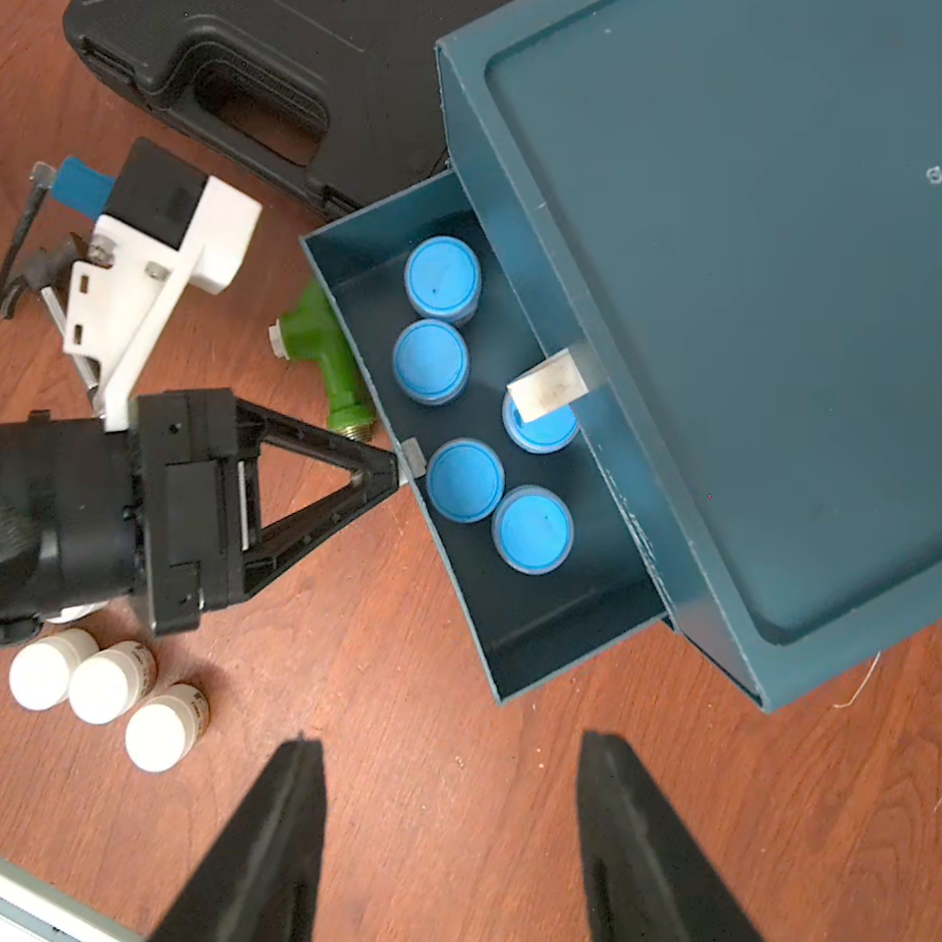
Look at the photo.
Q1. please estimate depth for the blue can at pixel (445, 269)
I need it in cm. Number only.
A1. 29.7

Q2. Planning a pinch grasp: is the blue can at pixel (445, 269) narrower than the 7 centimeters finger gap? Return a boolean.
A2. True

